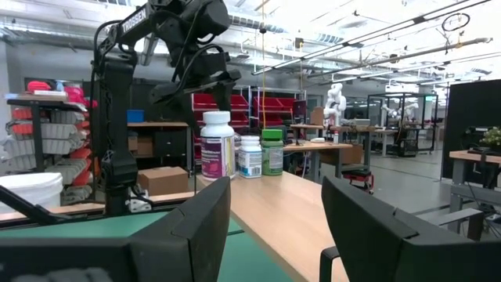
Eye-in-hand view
tcp to the white bottle at pixel 251,151 along the approach axis, how far
Round it.
Looks like 37cm.
Do I correct left or right to get aligned with the white bottle at pixel 251,151?
Left, no doubt.
